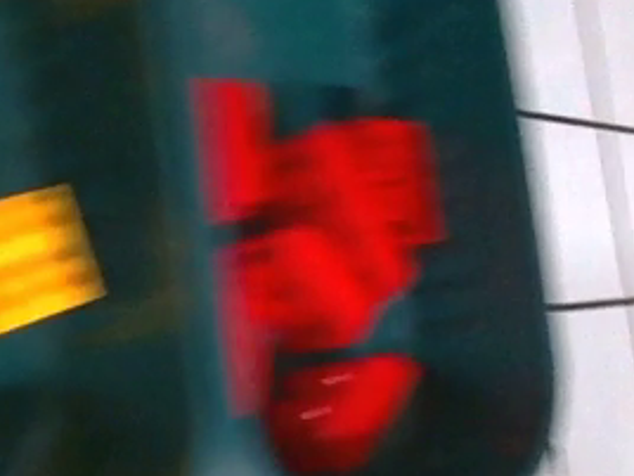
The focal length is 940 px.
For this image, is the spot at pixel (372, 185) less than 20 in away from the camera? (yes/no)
yes
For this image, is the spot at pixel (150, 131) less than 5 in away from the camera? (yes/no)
no
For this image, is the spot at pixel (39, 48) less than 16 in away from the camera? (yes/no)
yes
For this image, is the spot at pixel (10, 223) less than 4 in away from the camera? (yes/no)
no
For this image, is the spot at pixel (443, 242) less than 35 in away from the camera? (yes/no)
yes
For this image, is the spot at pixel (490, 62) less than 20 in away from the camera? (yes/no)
yes
